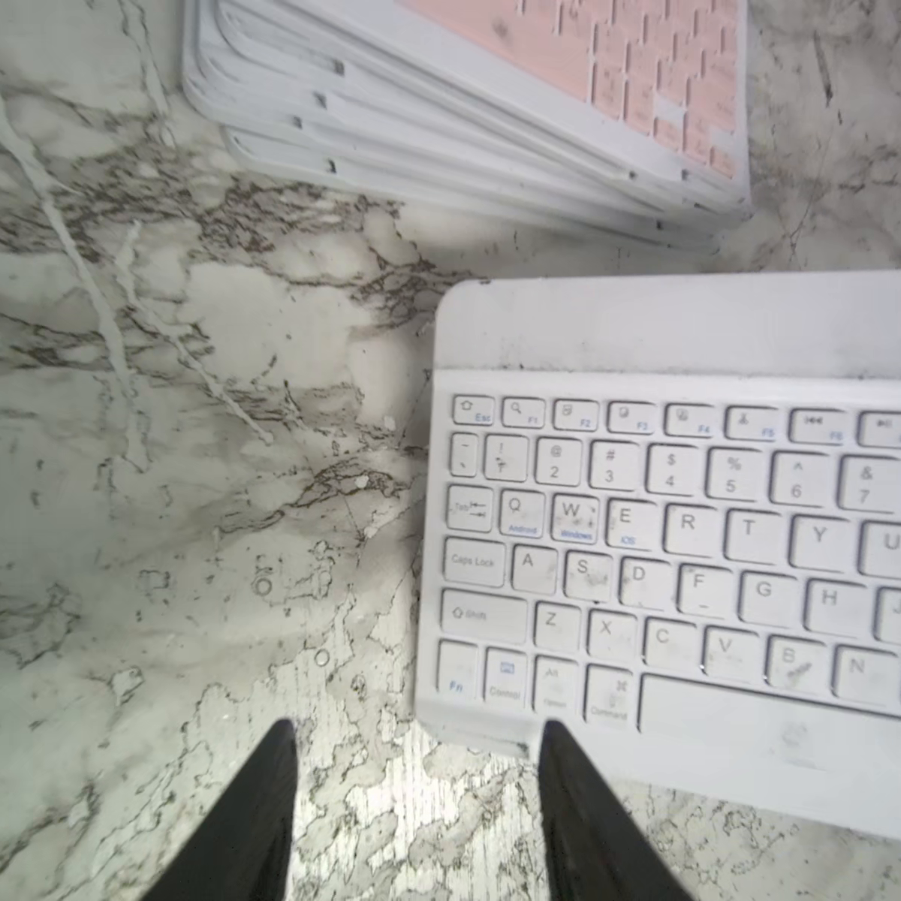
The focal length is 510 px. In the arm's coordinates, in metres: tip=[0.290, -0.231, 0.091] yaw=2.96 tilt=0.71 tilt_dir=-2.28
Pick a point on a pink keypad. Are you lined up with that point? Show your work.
Pink keypad: at (616, 51)
Spot straight below the gripper: (313, 651)
Offset right in the image ≈ 0.106 m
Offset up in the image ≈ 0.212 m
Image right, in the arm's axes = (cos(yaw), sin(yaw)) = (cos(2.96), sin(2.96)) = (-0.984, 0.181)
Image up, in the arm's axes = (-sin(yaw), cos(yaw)) = (-0.181, -0.984)
Move = offset right × image right + offset up × image up = 0.106 × (-0.984, 0.181) + 0.212 × (-0.181, -0.984) = (-0.143, -0.189) m
New position = tip + move = (0.290, -0.231) + (-0.143, -0.189) = (0.147, -0.420) m
Distance to move = √((-0.143)² + (-0.189)²) = 0.237 m
Lined up (within 0.02 m)? 0.237 ≥ 0.02, so no
